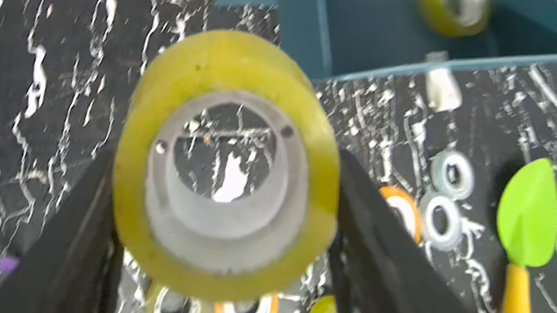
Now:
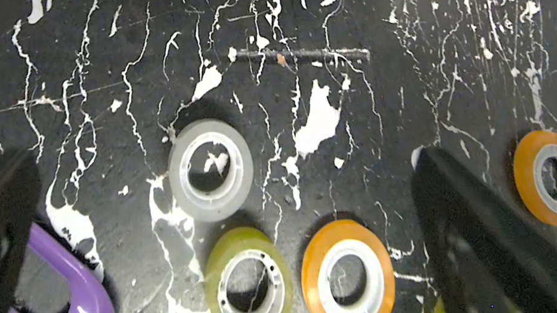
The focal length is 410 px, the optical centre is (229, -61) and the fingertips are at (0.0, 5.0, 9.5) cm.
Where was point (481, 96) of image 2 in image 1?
[347, 162]
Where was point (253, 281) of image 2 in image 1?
[179, 304]
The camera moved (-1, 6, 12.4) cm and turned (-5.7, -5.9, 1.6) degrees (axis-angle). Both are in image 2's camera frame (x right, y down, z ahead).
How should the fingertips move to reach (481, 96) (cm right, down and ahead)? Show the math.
In image 1: (347, 162)
Lens distortion: small
Corrected for the turn = (347, 162) rotated by (5.7, 5.9, -1.6) degrees = (393, 115)
Shift in x = 393 - 481 = -88 px
Pixels from centre = 393 - 229 = 164 px
Depth = (focal length * move right - pixels from centre * move ahead) / shift = (410 * (-1) - 164 * 12.4) / (-88) = (-410 - 2033.6) / (-88) = -2443.6 / (-88) = 27.8 cm
Right of the camera ≈ 17.2 cm
Down from the camera ≈ 9.9 cm
Offset = (right, down, depth) - fingertips = (17.2, 9.9, 27.8) - (0.0, 5.0, 9.5) = (17.2, 4.9, 18.3) cm
Between the fingers? no
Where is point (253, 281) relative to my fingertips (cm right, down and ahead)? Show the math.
In image 1: (179, 304)
Lens distortion: small, but non-square pixels can throw off triangulation
Depth ≈ 22.7 cm
Right of the camera ≈ 1.4 cm
Down from the camera ≈ 17.8 cm
Offset = (right, down, depth) - fingertips = (1.4, 17.8, 22.7) - (0.0, 5.0, 9.5) = (1.4, 12.8, 13.2) cm
Between the fingers? no
